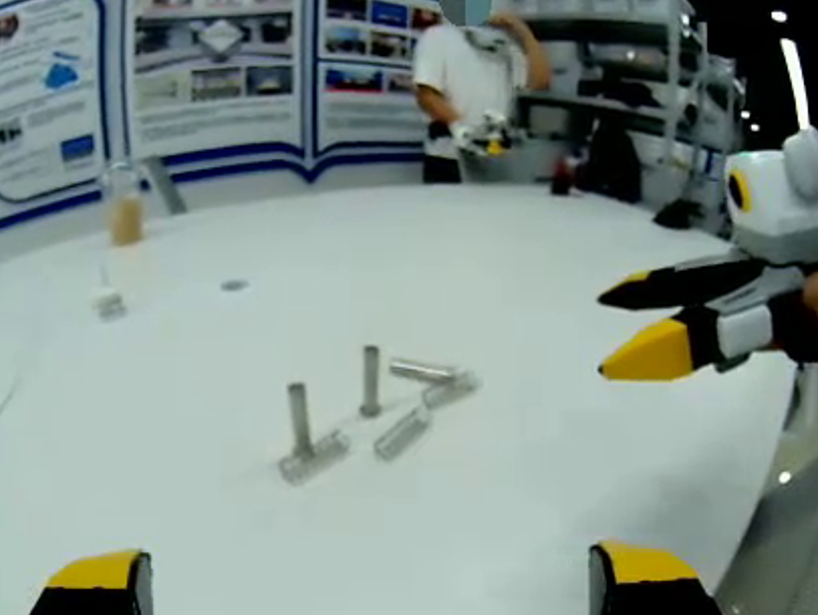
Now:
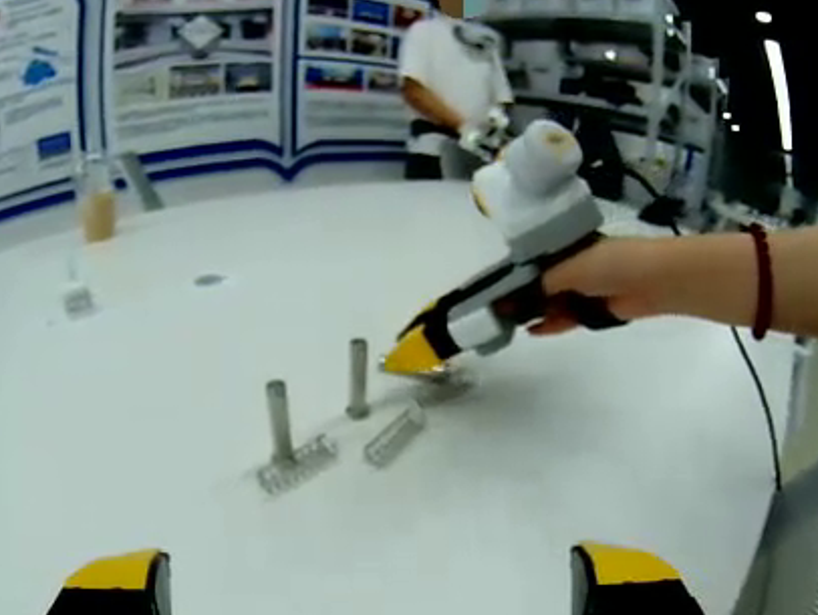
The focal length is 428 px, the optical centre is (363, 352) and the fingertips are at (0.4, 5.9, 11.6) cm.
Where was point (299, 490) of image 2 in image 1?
[316, 482]
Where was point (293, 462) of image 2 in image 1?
[312, 455]
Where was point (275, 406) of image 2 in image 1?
[295, 406]
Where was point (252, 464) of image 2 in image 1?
[274, 457]
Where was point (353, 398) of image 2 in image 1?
[366, 398]
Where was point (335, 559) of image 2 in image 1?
[346, 541]
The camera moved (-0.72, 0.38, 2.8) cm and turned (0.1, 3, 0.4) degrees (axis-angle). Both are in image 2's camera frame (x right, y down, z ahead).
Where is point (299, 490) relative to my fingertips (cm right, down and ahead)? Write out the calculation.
Match in image 1: (316, 482)
Lens distortion: small
With the camera's turn undone = (316, 482) rotated by (-0.1, -3, -0.4) degrees = (294, 484)
Disparity in y = 484 - 490 = -6 px, too small to triangulate
Depth by eye: about 24.0 cm
Right of the camera: about -3.8 cm
Down from the camera: about 8.1 cm
Offset = (right, down, depth) - fingertips = (-3.8, 8.1, 24.0) - (0.4, 5.9, 11.6) = (-4.2, 2.2, 12.4) cm
Between the fingers? no
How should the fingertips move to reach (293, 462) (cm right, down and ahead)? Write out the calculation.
Match in image 1: (312, 455)
Lens distortion: small
With the camera's turn undone = (312, 455) rotated by (-0.1, -3, -0.4) degrees = (290, 457)
Disparity in y = 457 - 462 = -5 px, too small to triangulate
Depth by eye: about 25.7 cm
Right of the camera: about -4.3 cm
Down from the camera: about 6.8 cm
Offset = (right, down, depth) - fingertips = (-4.3, 6.8, 25.7) - (0.4, 5.9, 11.6) = (-4.7, 0.9, 14.1) cm
Between the fingers? no
